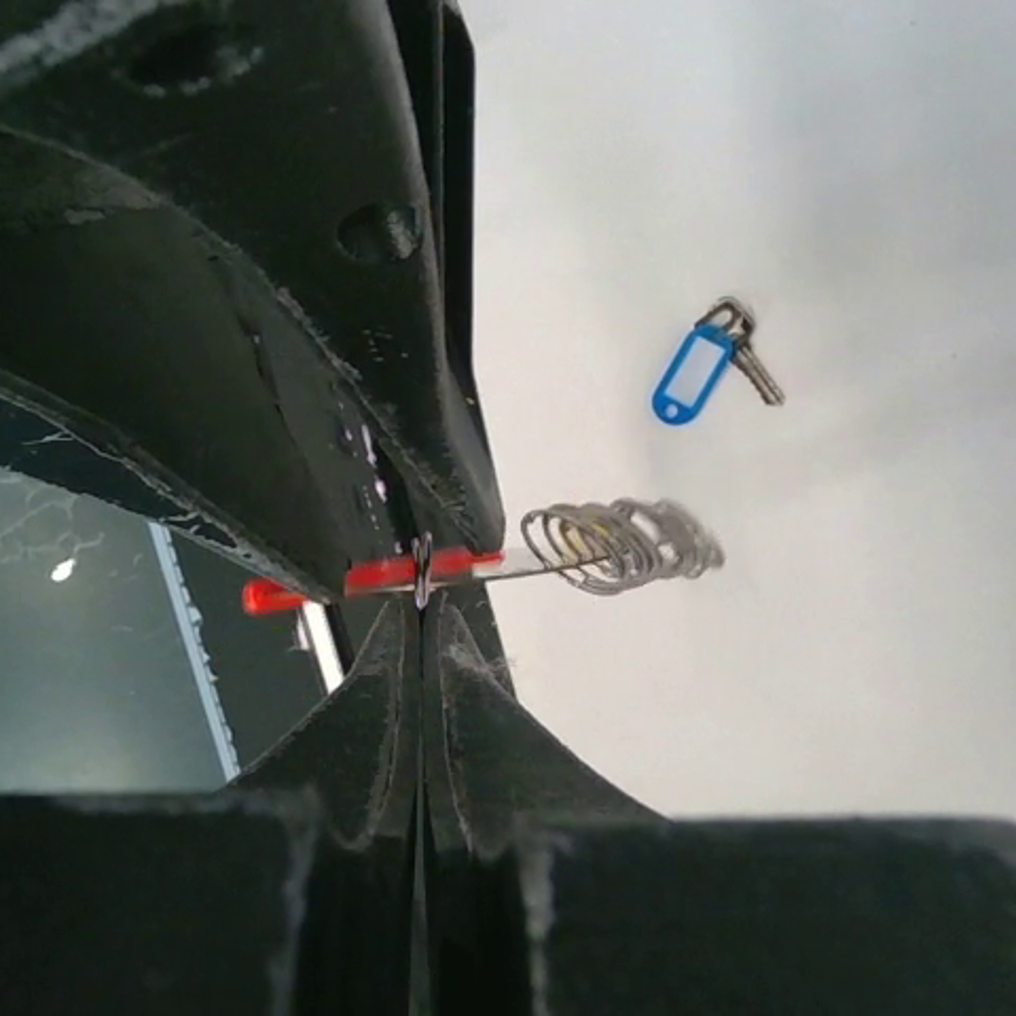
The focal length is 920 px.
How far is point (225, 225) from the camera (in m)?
0.070
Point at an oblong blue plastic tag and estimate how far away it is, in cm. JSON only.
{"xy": [705, 350], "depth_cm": 41.8}
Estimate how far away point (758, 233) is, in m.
0.412
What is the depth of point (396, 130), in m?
0.063
